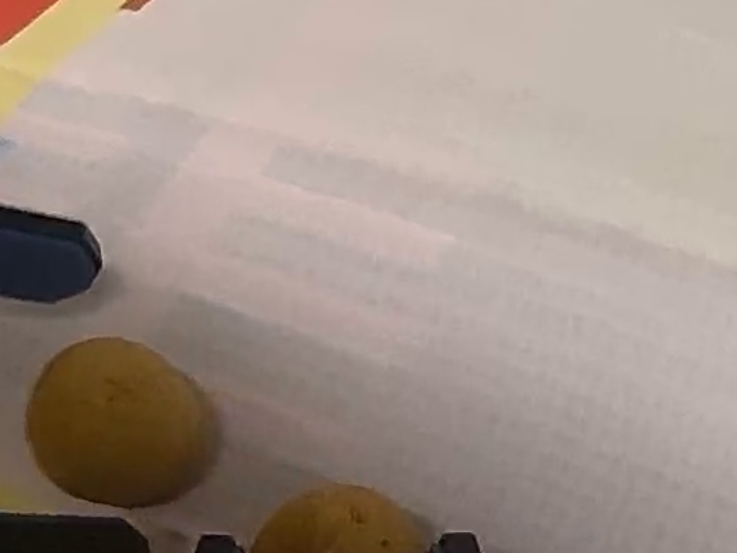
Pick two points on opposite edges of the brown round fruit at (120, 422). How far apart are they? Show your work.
True span: about 3.1 cm
Endpoints: (29, 401), (213, 445)
Apparent span = sqrt((213 - 29)^2 + (445 - 401)^2) = 189 px
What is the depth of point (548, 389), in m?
0.15
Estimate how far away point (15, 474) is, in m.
0.14
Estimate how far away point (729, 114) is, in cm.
19.2
